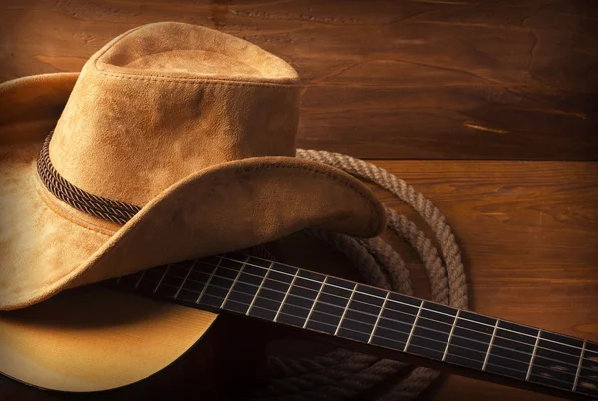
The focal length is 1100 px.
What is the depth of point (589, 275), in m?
1.036
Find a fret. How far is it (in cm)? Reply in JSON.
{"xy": [273, 291], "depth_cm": 84.6}
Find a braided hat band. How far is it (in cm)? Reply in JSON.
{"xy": [79, 194], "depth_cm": 86.0}
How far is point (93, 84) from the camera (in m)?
0.850
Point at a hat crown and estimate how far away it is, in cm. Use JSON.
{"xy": [171, 111], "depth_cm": 84.3}
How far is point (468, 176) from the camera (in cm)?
112.6
